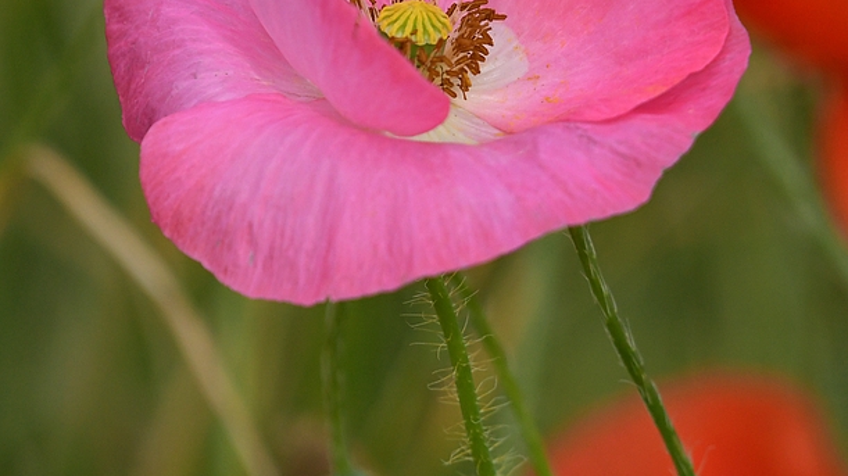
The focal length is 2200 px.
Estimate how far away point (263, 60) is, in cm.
24.9
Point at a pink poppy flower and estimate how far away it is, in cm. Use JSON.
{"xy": [400, 52], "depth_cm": 25.0}
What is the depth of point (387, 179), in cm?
22.1
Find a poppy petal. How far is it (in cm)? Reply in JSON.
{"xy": [399, 189], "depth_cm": 22.0}
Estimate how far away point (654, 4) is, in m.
0.245
